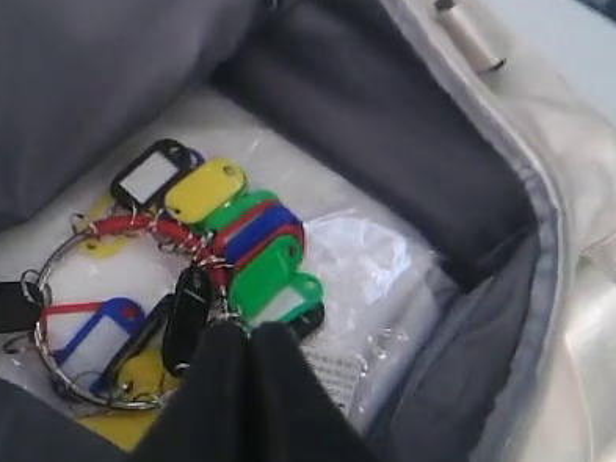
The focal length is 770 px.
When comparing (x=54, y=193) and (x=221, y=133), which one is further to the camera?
(x=221, y=133)

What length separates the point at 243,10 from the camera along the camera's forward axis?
1.222 feet

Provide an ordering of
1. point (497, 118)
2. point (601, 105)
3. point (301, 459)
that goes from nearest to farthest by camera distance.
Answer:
point (301, 459) → point (497, 118) → point (601, 105)

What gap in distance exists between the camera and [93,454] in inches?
9.25

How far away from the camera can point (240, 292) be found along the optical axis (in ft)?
1.10

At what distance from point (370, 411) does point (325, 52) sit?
18.7 centimetres

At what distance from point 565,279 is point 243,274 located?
13.3 cm

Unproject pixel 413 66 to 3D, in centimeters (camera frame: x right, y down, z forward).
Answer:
(5.4, -8.5, 40.1)

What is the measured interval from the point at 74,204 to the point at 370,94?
6.50 inches

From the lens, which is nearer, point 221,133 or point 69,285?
point 69,285

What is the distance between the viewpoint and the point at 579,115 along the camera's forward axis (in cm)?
39.1

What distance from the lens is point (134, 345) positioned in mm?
313

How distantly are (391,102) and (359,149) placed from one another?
0.097 ft

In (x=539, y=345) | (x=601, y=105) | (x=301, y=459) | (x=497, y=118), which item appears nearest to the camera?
(x=301, y=459)

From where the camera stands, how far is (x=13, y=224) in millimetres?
305

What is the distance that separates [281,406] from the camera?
0.09m

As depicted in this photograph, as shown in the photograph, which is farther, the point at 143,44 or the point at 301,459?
the point at 143,44

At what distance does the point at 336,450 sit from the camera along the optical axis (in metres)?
0.08

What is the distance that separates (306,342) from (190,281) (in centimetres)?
5.7

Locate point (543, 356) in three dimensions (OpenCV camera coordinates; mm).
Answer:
(88, 46, 306)

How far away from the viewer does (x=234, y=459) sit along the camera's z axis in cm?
8.2

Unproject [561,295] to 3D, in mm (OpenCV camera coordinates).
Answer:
(101, 25, 326)

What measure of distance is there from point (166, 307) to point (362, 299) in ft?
0.30
